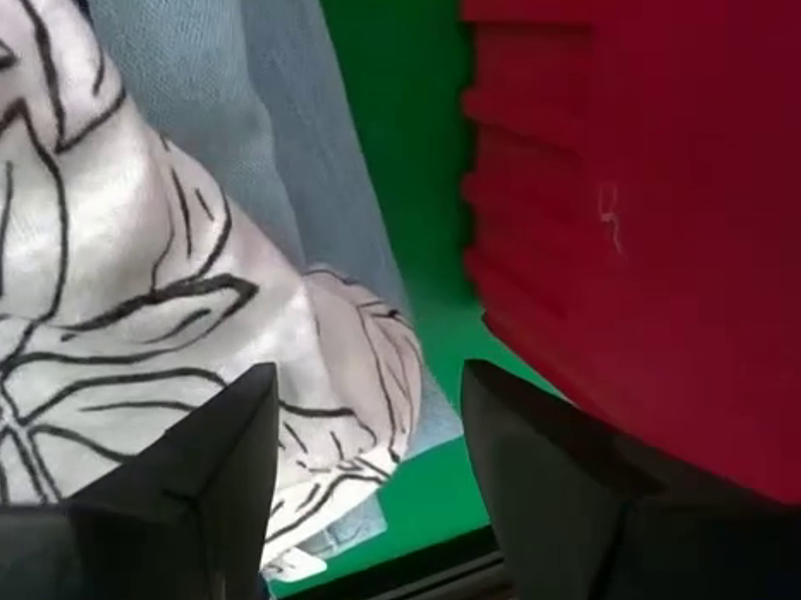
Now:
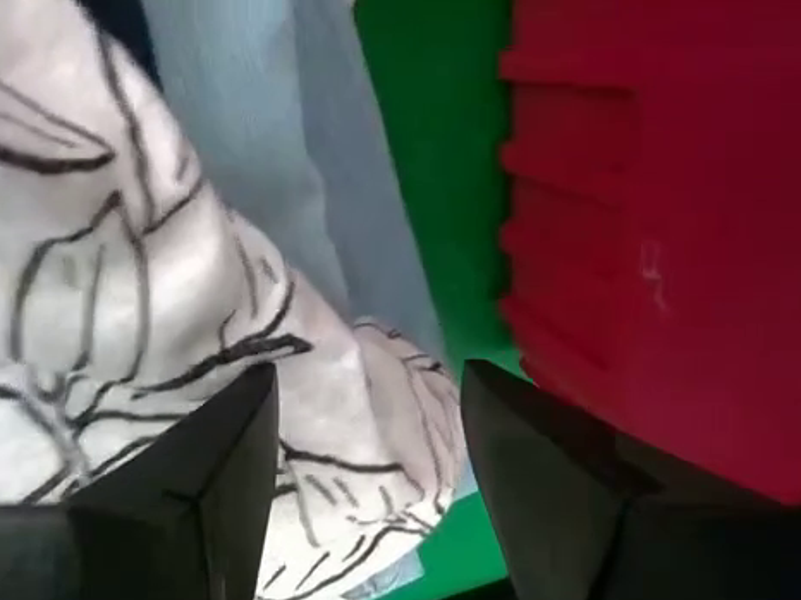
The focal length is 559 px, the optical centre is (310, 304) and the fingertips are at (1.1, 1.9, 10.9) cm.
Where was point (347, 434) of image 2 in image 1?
[293, 376]
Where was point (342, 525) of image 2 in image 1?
[293, 471]
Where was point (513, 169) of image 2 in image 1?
[475, 116]
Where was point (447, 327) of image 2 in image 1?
[408, 277]
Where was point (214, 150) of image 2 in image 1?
[155, 84]
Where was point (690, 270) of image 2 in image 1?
[647, 211]
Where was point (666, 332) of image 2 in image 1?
[623, 276]
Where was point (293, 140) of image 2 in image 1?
[236, 70]
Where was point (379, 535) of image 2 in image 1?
[333, 483]
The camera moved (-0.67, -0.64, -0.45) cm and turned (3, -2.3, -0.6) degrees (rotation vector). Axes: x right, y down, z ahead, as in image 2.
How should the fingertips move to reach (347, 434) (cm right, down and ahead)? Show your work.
Same point in image 1: (293, 376)
Lens distortion: small
Without the rotation = (293, 376) rotated by (-3, 2.3, 0.6) degrees = (314, 406)
Parallax in x = 314 − 347 = -33 px
Pixels from centre = 314 − 310 = 4 px
Depth = (focal length × move right − pixels from centre × move ahead) / parallax = (559 × (-0.67) − 4 × (-0.45)) / (-33) = (-374.53 − (-1.8)) / (-33) = -372.73 / (-33) = 11.3 cm
Right of the camera = (x − centre x) × depth / focal length = (347 − 310) × 11.3 / 559 = 0.7 cm
Down from the camera = (y − centre y) × depth / focal length = (434 − 304) × 11.3 / 559 = 2.6 cm
Offset = (right, down, depth) − fingertips = (0.7, 2.6, 11.3) − (1.1, 1.9, 10.9) = (-0.4, 0.7, 0.4) cm
Between the fingers? yes
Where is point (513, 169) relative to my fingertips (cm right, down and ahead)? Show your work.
Same point in image 1: (475, 116)
Lens distortion: small
Without the rotation = (475, 116) rotated by (-3, 2.3, 0.6) degrees = (499, 148)
Parallax in y = 148 − 169 = -21 px
Pixels from centre = 148 − 304 = -156 px
Depth = (focal length × move down − pixels from centre × move ahead) / parallax = (559 × (-0.64) − (-156) × (-0.45)) / (-21) = (-357.76 − 70.2) / (-21) = -427.96 / (-21) = 20.4 cm
Right of the camera = (x − centre x) × depth / focal length = (513 − 310) × 20.4 / 559 = 7.4 cm
Down from the camera = (y − centre y) × depth / focal length = (169 − 304) × 20.4 / 559 = -4.9 cm
Offset = (right, down, depth) − fingertips = (7.4, -4.9, 20.4) − (1.1, 1.9, 10.9) = (6.3, -6.8, 9.5) cm
Between the fingers? no
